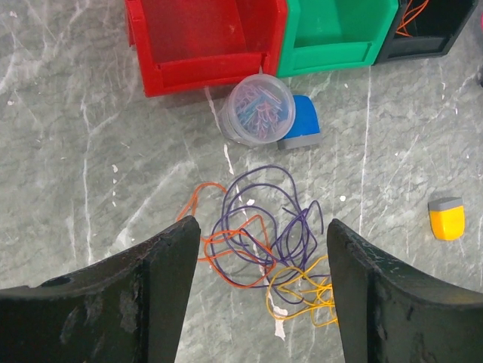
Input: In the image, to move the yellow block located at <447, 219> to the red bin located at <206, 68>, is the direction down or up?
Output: up
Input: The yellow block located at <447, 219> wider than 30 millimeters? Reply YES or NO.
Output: YES
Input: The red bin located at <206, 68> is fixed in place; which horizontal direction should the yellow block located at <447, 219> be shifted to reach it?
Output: left
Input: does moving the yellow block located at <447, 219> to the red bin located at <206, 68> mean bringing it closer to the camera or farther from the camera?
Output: closer
